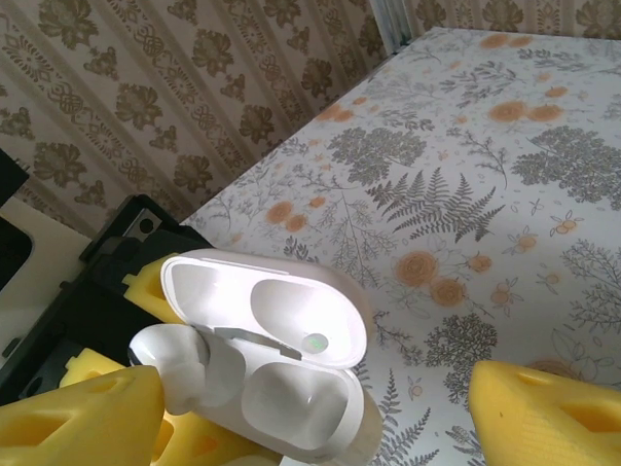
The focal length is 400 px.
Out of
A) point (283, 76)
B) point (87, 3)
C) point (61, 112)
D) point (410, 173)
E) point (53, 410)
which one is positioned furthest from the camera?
point (283, 76)

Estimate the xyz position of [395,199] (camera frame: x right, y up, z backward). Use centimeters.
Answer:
(9.7, 3.9, -45.8)

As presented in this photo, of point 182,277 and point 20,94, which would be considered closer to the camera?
point 182,277

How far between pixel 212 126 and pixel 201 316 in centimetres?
61.4

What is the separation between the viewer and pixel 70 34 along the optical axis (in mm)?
521

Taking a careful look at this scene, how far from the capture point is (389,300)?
373 mm

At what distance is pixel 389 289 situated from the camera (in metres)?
0.381

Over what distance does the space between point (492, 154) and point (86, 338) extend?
42.7 cm

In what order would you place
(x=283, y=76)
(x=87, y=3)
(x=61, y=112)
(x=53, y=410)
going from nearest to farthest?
1. (x=53, y=410)
2. (x=87, y=3)
3. (x=61, y=112)
4. (x=283, y=76)

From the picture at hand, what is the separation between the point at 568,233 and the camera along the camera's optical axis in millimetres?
339

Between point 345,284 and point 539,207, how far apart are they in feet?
1.163

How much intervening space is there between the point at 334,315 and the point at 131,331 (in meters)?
0.092

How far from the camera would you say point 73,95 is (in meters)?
0.552

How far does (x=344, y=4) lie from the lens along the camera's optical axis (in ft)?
2.294

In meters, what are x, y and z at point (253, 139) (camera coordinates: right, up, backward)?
(-0.102, 0.168, -0.718)

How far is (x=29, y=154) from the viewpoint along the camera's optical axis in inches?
21.79

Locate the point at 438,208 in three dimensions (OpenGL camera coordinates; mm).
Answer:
(135, 26, -421)

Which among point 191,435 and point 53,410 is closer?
point 53,410

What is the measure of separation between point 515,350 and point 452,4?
1.881 feet

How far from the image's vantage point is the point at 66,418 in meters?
0.070

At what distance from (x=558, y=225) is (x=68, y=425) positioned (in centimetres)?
38.3

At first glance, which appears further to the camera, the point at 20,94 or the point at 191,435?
the point at 20,94

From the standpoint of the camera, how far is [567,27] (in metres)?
0.515
